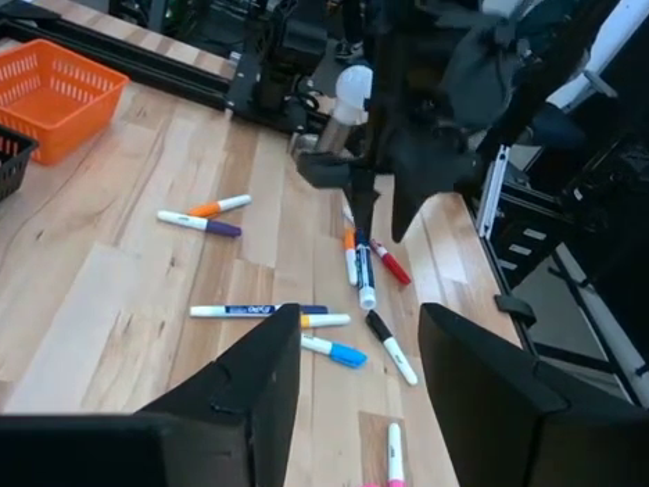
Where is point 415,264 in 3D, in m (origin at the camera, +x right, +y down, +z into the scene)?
(0.118, 0.027, 0.584)

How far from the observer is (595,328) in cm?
219.3

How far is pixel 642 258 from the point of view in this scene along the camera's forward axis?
2090 mm

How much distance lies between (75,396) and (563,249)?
2.710 meters

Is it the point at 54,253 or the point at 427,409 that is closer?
the point at 54,253

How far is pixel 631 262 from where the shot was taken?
2138 mm

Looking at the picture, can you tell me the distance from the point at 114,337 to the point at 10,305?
81 mm

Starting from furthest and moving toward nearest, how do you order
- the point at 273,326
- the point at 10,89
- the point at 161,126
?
the point at 161,126 > the point at 10,89 > the point at 273,326

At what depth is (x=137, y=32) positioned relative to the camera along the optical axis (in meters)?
0.744

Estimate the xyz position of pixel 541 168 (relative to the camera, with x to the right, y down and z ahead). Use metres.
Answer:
(1.337, -0.461, 2.767)

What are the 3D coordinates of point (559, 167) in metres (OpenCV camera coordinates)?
(1.387, -0.450, 2.647)

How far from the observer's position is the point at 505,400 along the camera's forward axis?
0.067m

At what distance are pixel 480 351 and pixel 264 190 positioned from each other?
51.2 centimetres

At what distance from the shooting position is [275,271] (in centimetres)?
47.8

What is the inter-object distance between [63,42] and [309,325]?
0.528 meters

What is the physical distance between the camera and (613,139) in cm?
240.7

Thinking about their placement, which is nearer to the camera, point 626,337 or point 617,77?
point 626,337

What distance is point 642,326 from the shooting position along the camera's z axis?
6.612ft

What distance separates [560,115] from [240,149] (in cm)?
244.3

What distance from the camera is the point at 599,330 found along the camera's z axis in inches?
85.54

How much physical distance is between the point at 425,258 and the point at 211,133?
338 millimetres

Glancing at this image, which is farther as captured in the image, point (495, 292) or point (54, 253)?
point (495, 292)

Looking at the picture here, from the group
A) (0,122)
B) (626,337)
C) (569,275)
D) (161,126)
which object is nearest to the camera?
(0,122)
